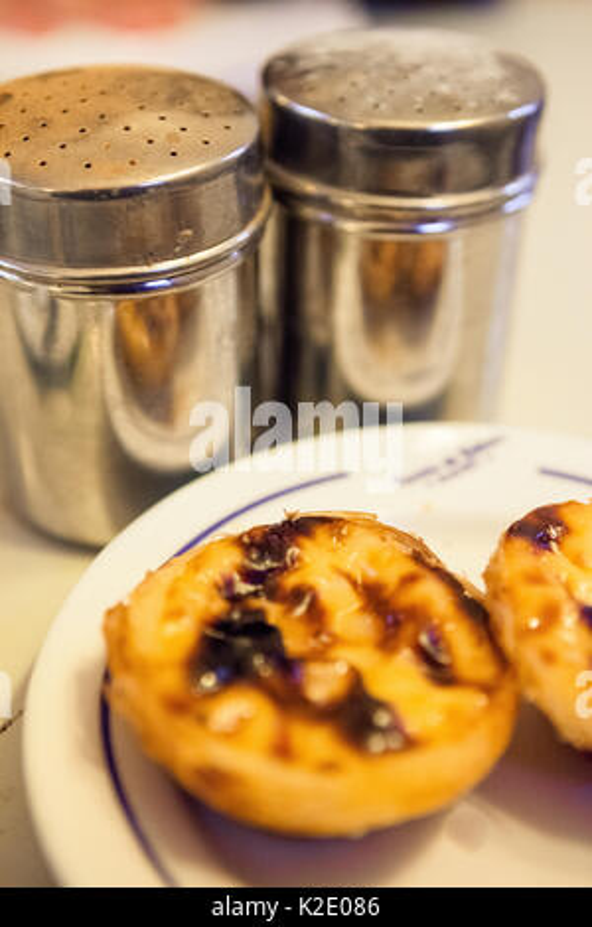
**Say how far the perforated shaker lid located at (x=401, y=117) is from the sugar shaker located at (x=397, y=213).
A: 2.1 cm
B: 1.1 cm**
A

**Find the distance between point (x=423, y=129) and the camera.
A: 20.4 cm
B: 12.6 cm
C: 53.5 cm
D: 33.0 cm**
D

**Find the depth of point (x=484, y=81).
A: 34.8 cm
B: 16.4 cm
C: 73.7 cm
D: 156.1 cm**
A

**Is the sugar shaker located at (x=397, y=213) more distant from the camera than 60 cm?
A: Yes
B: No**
B

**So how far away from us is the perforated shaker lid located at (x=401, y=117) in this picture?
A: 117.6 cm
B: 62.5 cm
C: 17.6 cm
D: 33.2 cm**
D

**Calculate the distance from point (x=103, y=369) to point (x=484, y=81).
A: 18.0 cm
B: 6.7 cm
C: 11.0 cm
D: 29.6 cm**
C

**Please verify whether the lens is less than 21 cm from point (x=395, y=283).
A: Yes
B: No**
B

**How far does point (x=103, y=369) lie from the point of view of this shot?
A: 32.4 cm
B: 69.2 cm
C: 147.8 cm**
A

